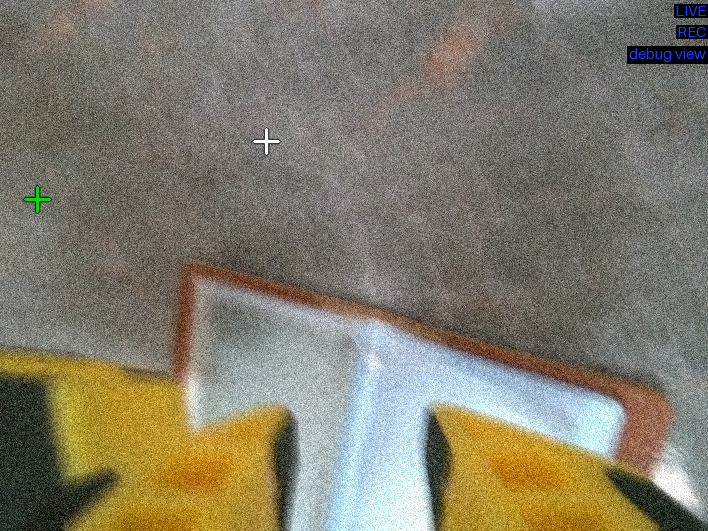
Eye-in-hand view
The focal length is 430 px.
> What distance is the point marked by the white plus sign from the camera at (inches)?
5.8
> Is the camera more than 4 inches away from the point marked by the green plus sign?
Yes
